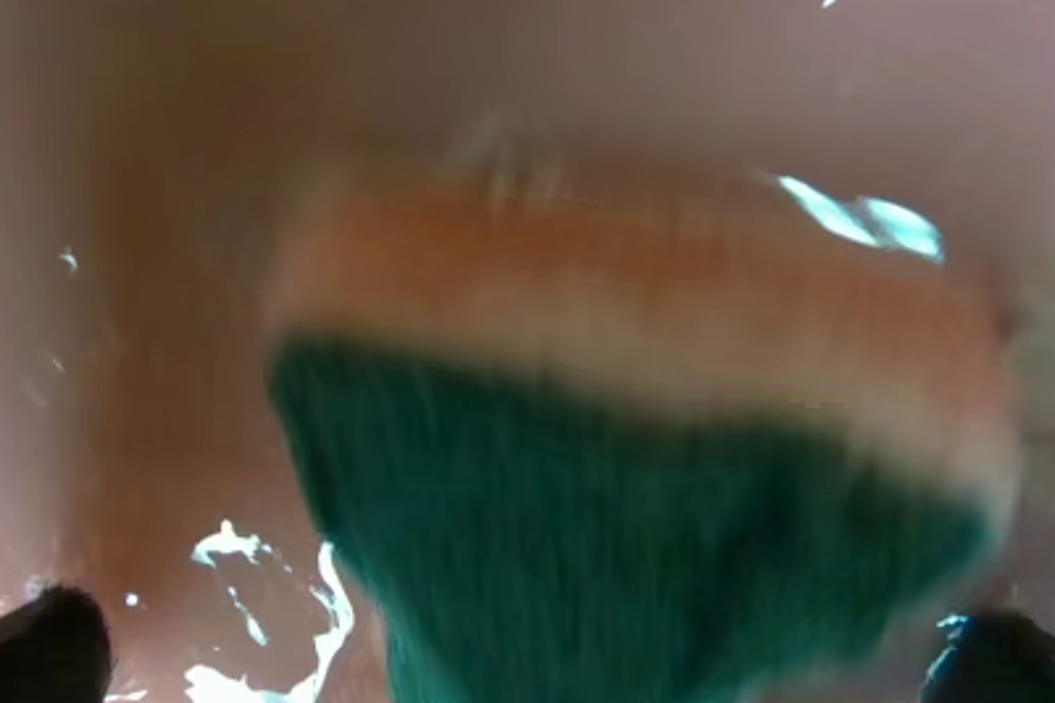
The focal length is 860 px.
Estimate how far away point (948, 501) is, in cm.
7.5
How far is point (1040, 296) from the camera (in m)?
0.068
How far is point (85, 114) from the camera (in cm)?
6.7
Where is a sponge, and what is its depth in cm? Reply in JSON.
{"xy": [653, 441], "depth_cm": 7.2}
